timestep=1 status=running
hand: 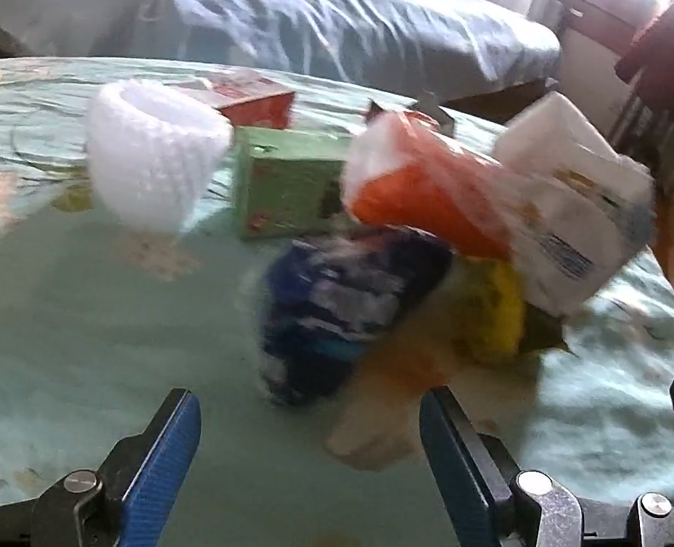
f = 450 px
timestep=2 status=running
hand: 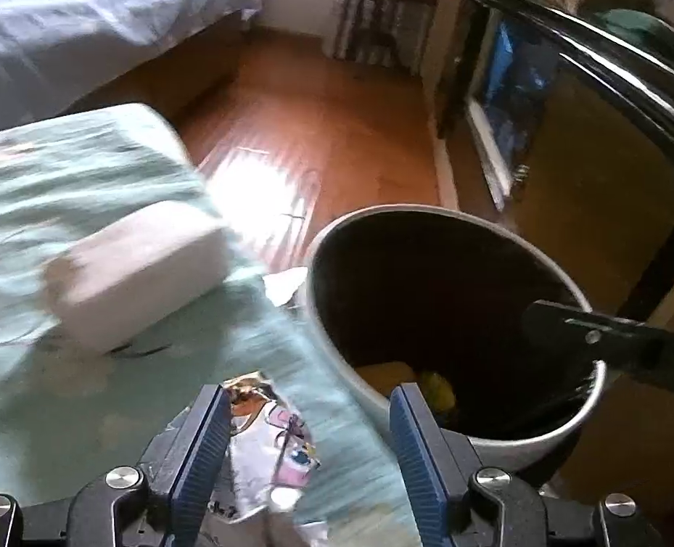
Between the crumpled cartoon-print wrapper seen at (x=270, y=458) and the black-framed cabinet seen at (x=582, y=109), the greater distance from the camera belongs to the black-framed cabinet.
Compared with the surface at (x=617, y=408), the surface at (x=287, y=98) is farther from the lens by 53.5 inches.
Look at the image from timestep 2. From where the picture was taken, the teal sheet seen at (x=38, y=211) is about 9.0 inches away.
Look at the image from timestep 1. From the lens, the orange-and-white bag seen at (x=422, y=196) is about 6.9 inches away.
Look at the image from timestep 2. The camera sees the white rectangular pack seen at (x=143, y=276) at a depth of 6.5 inches.
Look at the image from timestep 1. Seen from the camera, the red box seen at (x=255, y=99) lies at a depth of 10.9 inches.
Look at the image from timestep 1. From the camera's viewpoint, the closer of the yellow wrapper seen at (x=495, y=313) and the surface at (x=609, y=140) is the yellow wrapper seen at (x=495, y=313).
